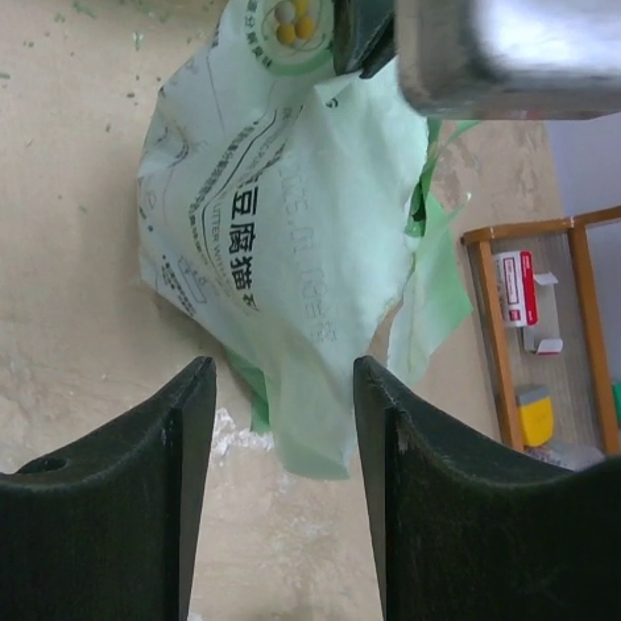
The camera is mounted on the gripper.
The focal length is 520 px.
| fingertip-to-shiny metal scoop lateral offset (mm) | right 25 |
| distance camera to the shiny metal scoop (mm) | 63 |
